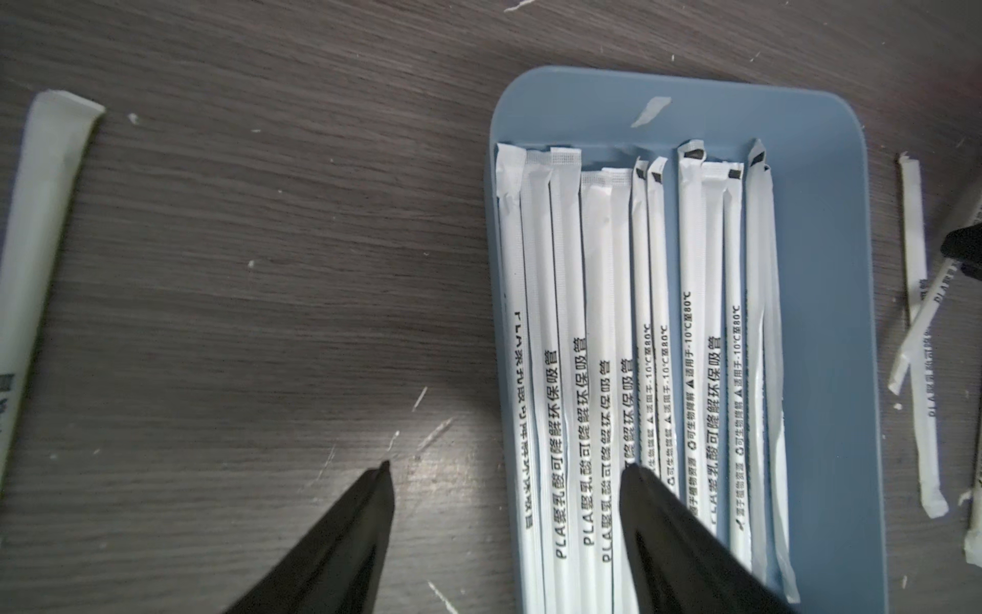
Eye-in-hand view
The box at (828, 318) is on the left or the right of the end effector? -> right
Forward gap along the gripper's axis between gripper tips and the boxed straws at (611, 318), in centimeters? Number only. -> 7.7
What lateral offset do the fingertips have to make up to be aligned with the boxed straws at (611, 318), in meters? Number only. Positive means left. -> -0.054
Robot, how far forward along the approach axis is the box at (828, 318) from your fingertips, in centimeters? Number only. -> 9.5
